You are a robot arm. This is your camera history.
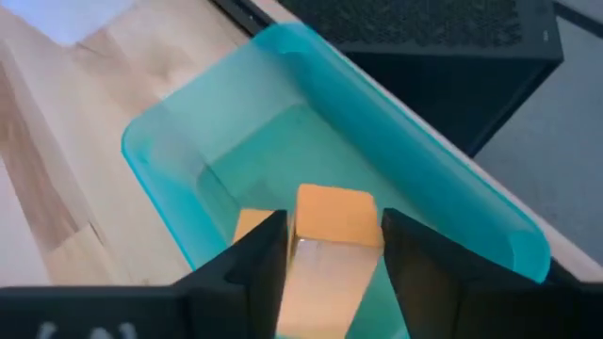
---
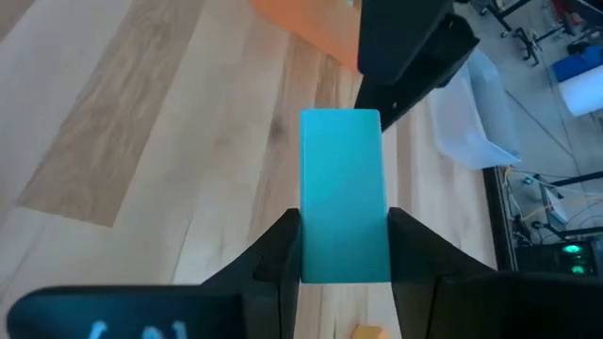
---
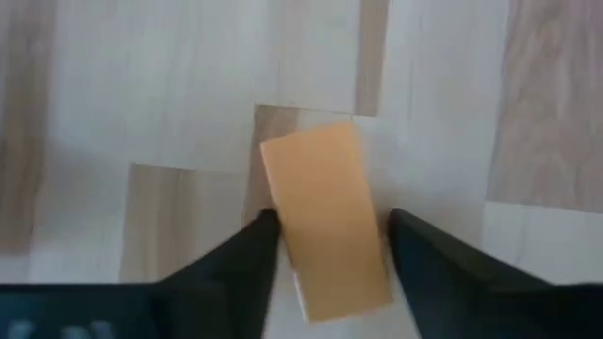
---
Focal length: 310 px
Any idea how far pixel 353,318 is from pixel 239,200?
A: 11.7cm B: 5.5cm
B: 5.5cm

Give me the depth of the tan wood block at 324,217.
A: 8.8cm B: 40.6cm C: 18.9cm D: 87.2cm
A: 8.8cm

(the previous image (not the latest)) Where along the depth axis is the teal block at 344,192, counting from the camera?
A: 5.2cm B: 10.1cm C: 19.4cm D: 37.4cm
B: 10.1cm

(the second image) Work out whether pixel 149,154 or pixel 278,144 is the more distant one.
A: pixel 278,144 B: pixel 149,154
A: pixel 278,144

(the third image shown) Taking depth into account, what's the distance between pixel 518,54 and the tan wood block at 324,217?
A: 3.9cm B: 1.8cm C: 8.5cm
C: 8.5cm

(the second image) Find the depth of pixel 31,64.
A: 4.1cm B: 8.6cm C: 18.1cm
C: 18.1cm

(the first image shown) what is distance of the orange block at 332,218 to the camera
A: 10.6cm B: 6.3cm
A: 10.6cm

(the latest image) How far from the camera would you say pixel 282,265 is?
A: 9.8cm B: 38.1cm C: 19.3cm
A: 9.8cm

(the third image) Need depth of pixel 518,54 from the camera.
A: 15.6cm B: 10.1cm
B: 10.1cm

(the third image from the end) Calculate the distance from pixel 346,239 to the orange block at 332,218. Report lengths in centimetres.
1.0cm.

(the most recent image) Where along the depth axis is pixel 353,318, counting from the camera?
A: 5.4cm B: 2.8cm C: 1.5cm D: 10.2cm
D: 10.2cm

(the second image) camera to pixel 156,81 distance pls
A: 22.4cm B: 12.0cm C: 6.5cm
A: 22.4cm

